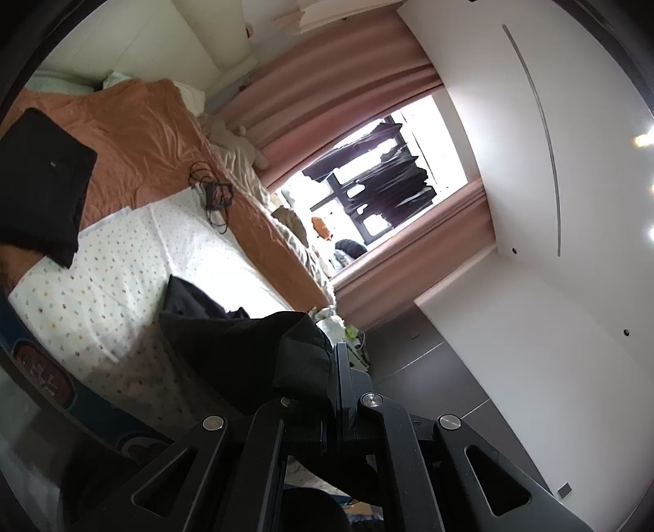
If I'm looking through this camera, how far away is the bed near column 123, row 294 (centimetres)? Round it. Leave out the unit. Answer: 34
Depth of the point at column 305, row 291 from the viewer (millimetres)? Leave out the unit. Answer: 1354
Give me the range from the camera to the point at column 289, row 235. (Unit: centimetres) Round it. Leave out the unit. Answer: 130
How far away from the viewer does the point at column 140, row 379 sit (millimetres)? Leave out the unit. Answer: 288
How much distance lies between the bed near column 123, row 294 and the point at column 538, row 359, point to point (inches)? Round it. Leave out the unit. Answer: 90
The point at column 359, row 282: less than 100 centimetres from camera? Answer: no
